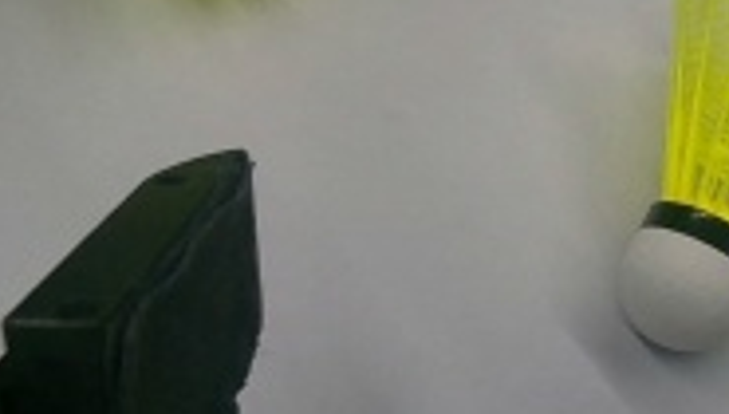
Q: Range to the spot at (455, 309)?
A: Estimated at 17.8 cm.
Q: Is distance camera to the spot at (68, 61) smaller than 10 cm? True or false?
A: false
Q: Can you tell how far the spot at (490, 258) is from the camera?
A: It's roughly 18.4 cm from the lens.
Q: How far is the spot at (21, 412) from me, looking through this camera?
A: Maybe 6.9 cm.
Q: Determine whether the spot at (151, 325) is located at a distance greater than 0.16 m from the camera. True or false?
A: false
